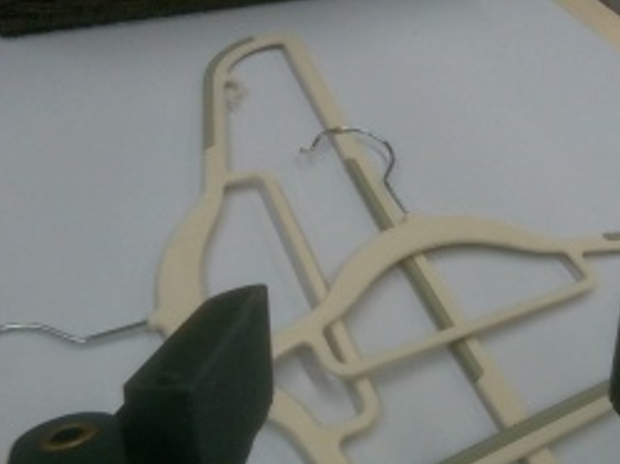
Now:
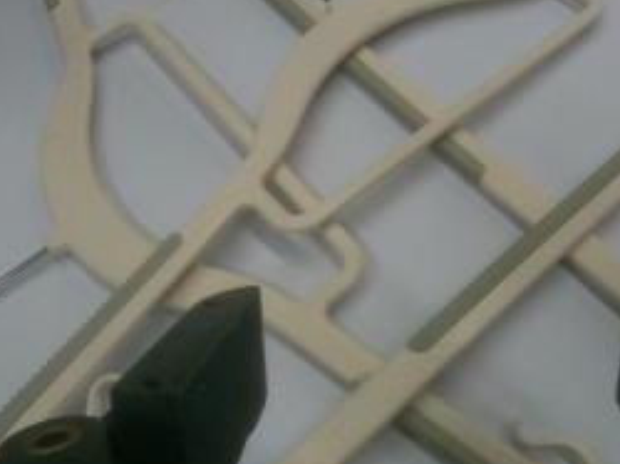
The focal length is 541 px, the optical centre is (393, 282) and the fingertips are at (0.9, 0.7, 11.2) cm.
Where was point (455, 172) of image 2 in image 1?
[461, 368]
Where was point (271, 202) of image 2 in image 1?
[325, 346]
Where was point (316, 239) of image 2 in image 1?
[347, 386]
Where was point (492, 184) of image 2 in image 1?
[485, 386]
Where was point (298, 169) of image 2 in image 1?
[350, 329]
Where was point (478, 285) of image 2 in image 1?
[456, 460]
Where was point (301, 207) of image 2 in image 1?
[345, 358]
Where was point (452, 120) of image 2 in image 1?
[470, 330]
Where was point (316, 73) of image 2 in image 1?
[383, 262]
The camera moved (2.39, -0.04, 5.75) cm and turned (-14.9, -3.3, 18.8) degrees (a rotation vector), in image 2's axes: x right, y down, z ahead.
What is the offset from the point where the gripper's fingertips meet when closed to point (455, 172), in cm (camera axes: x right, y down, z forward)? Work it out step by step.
Match in image 1: (461, 368)
Lens distortion: small
With the camera's turn undone = (461, 368) rotated by (14.9, 3.3, -18.8) degrees = (494, 197)
Disparity in x = 494 - 455 = 39 px
Pixels from centre = 494 - 393 = 101 px
Depth = (focal length * move right - pixels from centre * move ahead) / disparity = (541 * 2.39 - 101 * 5.75) / 39 = (1292.99 - 580.75) / 39 = 712.24 / 39 = 18.3 cm
Right of the camera = (x - centre x) * depth / focal length = (455 - 393) * 18.3 / 541 = 2.1 cm
Down from the camera = (y - centre y) * depth / focal length = (172 - 282) * 18.3 / 541 = -3.7 cm
Offset = (right, down, depth) - fingertips = (2.1, -3.7, 18.3) - (0.9, 0.7, 11.2) = (1.2, -4.4, 7.1) cm
Between the fingers? no
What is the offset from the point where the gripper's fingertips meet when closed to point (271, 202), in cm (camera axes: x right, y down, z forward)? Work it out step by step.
Match in image 1: (325, 346)
Lens distortion: small
With the camera's turn undone = (325, 346) rotated by (14.9, 3.3, -18.8) degrees = (357, 220)
Disparity in x = 357 - 271 = 86 px
Pixels from centre = 357 - 393 = -36 px
Depth = (focal length * move right - pixels from centre * move ahead) / disparity = (541 * 2.39 - (-36) * 5.75) / 86 = (1292.99 - (-207)) / 86 = 1499.99 / 86 = 17.4 cm
Right of the camera = (x - centre x) * depth / focal length = (271 - 393) * 17.4 / 541 = -3.9 cm
Down from the camera = (y - centre y) * depth / focal length = (202 - 282) * 17.4 / 541 = -2.6 cm
Offset = (right, down, depth) - fingertips = (-3.9, -2.6, 17.4) - (0.9, 0.7, 11.2) = (-4.8, -3.3, 6.2) cm
Between the fingers? no
